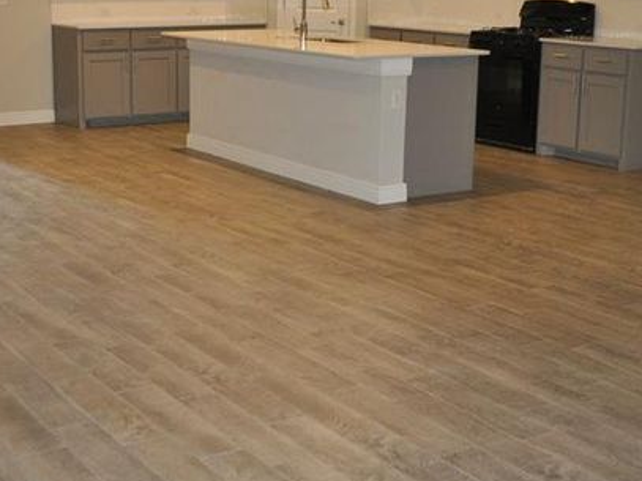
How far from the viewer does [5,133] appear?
9448 mm

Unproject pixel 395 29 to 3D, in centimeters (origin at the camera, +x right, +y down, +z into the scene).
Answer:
(69, -196, 1008)

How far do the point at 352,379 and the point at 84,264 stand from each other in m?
1.95

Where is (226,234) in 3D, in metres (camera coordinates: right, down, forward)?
(-0.53, -0.04, 6.11)

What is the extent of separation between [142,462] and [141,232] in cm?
288

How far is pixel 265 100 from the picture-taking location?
7.74 m

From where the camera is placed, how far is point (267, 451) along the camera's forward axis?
3.45 meters

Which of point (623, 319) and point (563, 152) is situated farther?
point (563, 152)

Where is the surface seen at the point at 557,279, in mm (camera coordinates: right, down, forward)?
(1148, 189, 5384)

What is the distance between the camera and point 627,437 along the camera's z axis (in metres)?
3.62

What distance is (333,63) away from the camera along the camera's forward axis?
692 cm

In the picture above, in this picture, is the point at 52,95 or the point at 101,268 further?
the point at 52,95

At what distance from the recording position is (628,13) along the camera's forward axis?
8693 mm

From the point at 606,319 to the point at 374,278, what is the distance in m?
1.12

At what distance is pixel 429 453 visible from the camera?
11.4 ft

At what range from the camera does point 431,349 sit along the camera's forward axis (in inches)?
173

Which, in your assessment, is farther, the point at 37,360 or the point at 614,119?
the point at 614,119

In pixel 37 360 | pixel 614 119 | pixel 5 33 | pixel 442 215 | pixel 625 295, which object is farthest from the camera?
pixel 5 33

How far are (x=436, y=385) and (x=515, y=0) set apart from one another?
20.6 ft

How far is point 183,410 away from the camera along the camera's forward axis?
3729 mm

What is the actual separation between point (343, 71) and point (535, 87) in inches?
93.9

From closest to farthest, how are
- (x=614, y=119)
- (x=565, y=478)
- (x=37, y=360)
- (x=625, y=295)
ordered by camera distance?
(x=565, y=478), (x=37, y=360), (x=625, y=295), (x=614, y=119)

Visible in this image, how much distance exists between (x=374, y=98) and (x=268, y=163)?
4.36ft
